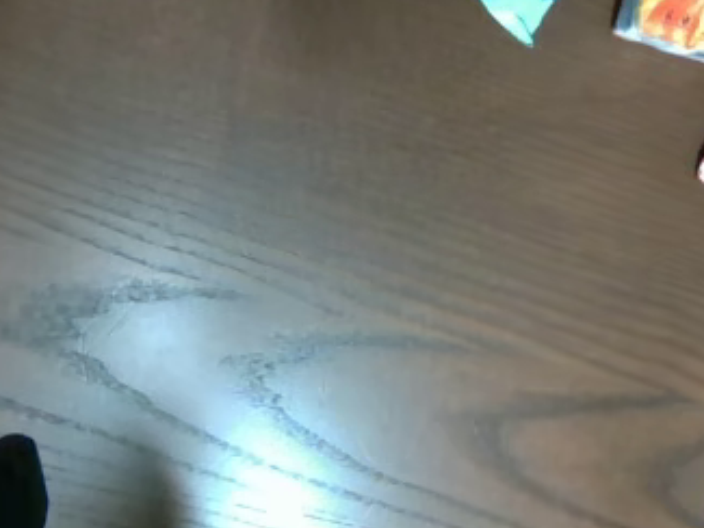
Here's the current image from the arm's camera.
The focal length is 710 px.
(1) closer one? pixel column 622, row 492 / pixel column 624, row 72
Solution: Pixel column 624, row 72
(2) closer one? pixel column 74, row 87 / pixel column 494, row 399
Solution: Pixel column 74, row 87
(3) Is pixel column 115, row 189 more distant from the camera than 60 cm? (Y/N)
Solution: N
(4) depth of pixel column 544, row 219
Roughly is fine.
Solution: 32 cm
(5) I'm checking: pixel column 135, row 338 further than 20 cm from the camera? (Y/N)
Solution: Y
(6) How far is pixel column 494, row 399 to pixel column 115, row 189? Roughly is fine.
Solution: 20 cm
(7) What's the as-the-crow-flies distance from pixel column 622, row 492 to pixel column 135, row 338? Roughly is fine.
Solution: 25 cm
